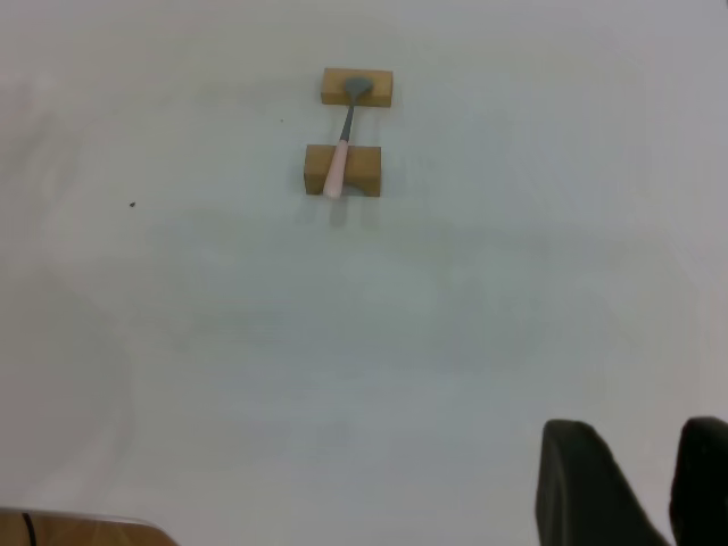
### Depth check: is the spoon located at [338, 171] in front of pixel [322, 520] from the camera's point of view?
No

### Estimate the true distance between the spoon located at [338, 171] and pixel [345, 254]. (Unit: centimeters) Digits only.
6.5

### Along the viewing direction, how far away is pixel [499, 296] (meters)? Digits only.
0.526

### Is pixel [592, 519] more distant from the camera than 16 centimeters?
No

